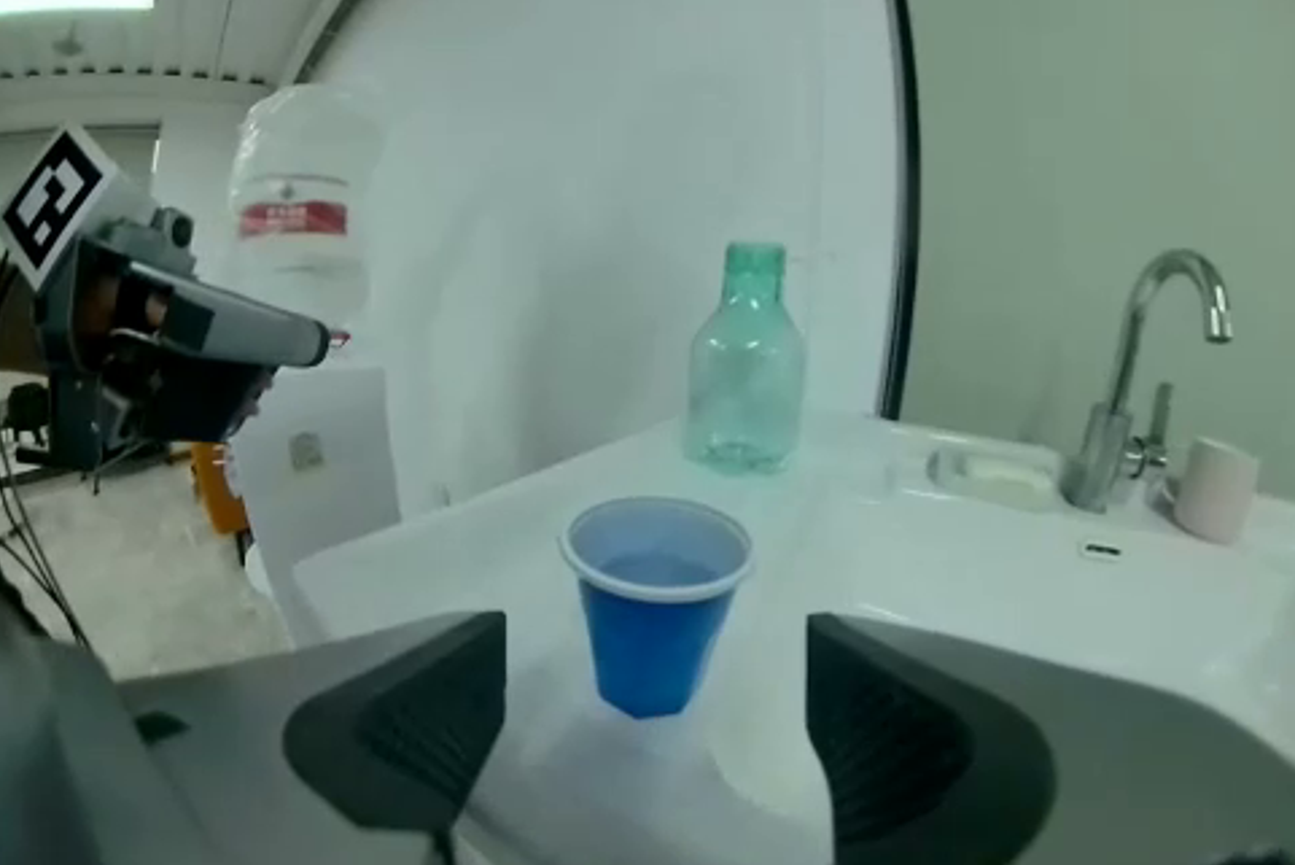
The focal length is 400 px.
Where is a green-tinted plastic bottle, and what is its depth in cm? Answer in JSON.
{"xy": [741, 365], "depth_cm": 41.1}
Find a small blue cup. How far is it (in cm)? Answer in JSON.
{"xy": [658, 604], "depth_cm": 12.2}
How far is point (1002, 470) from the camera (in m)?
0.326
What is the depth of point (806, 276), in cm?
49.0
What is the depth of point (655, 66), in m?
0.541
